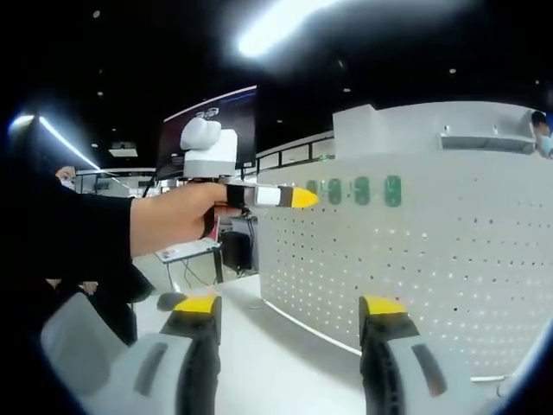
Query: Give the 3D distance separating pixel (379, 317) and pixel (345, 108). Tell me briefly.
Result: The distance from pixel (379, 317) to pixel (345, 108) is 333.0 centimetres.
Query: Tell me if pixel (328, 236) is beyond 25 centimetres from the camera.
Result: Yes
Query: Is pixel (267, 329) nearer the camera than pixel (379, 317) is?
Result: No
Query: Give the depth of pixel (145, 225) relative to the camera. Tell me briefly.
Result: The range from the camera to pixel (145, 225) is 15.3 centimetres.
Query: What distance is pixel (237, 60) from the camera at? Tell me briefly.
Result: Pixel (237, 60) sits 168.0 centimetres from the camera.
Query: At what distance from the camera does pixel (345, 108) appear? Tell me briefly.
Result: Pixel (345, 108) appears at a camera distance of 268.3 centimetres.
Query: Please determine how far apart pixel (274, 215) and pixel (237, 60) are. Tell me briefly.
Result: Measured in 3D, the distance from pixel (274, 215) to pixel (237, 60) is 240.8 centimetres.
